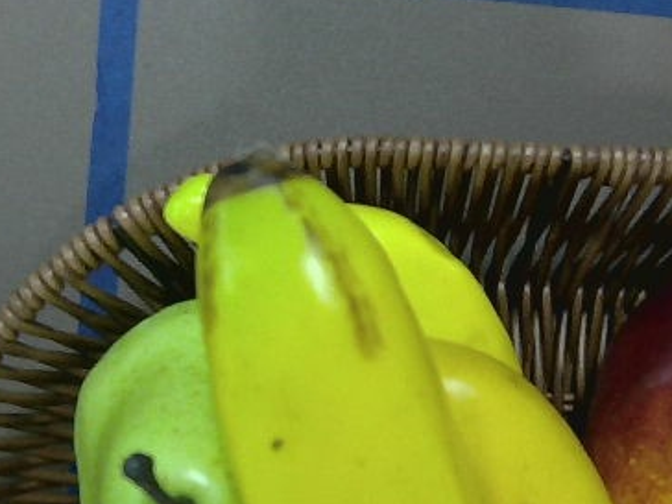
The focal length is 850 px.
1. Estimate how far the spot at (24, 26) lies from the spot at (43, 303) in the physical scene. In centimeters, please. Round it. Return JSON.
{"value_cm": 8}
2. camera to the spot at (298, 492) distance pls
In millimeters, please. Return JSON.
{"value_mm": 123}
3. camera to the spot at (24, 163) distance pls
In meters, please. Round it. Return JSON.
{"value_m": 0.23}
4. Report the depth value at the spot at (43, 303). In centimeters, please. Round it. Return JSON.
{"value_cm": 19}
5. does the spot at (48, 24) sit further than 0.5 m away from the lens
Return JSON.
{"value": false}
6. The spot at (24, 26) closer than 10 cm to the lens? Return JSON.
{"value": false}
